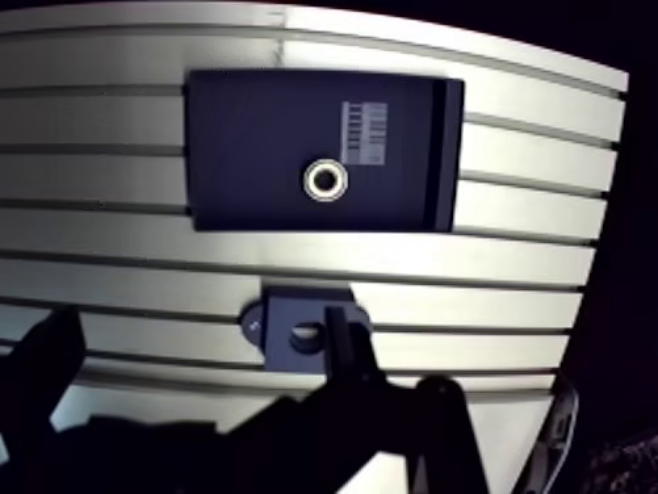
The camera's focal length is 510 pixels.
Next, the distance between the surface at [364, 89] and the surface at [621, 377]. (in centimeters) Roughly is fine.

194 centimeters

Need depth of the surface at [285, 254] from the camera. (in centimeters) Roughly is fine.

43 centimeters

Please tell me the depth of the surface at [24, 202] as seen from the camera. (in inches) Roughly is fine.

15 inches

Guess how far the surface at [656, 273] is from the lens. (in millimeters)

1622 millimeters

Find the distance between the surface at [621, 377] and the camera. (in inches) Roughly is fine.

70 inches

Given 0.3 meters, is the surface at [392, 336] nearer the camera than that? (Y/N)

N

